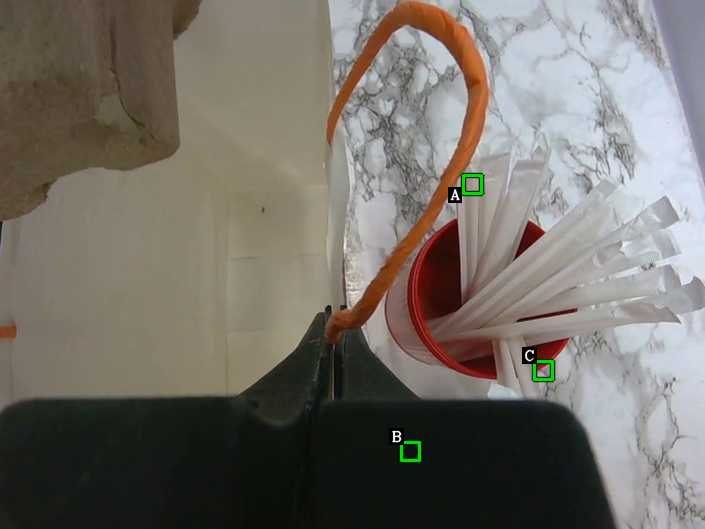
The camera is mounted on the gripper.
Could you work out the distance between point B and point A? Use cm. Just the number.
22.3

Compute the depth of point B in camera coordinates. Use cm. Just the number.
3.1

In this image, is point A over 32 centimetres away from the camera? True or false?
false

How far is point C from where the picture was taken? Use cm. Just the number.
41.2

